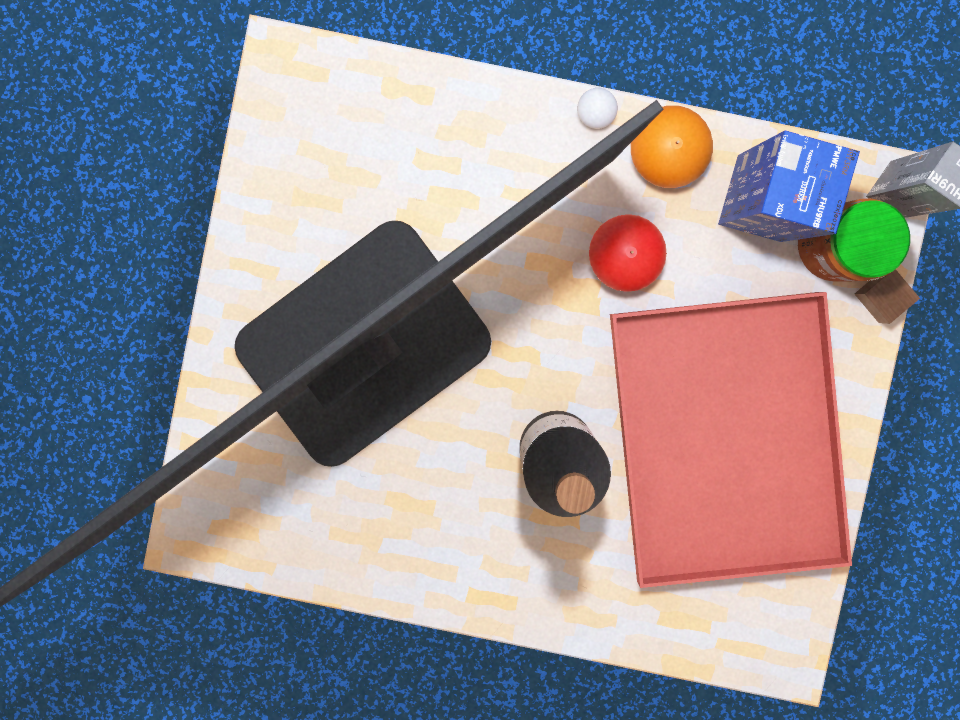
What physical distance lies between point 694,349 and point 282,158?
455 millimetres

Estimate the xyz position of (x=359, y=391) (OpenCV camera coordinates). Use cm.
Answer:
(-12.1, 3.2, 133.8)

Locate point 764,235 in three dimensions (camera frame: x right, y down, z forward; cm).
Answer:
(28.0, -12.2, 131.4)

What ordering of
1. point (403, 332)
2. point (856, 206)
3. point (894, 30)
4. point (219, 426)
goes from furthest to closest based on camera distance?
point (894, 30)
point (403, 332)
point (856, 206)
point (219, 426)

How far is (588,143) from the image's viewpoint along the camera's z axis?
1332 mm

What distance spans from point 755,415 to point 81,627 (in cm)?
135.2

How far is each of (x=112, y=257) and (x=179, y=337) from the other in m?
0.171

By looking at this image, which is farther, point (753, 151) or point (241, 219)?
point (241, 219)

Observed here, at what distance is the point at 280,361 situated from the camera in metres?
1.337

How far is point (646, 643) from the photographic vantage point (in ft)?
4.462

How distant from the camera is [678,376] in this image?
1342mm

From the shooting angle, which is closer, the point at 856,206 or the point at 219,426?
the point at 219,426

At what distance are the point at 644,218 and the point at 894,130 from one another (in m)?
1.045

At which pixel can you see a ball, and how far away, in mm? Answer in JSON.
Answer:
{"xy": [597, 108], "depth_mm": 1291}

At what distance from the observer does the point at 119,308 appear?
2.200 meters

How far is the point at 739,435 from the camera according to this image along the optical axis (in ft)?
4.411

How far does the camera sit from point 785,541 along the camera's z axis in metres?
1.350

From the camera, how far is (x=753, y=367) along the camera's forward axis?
4.398 feet
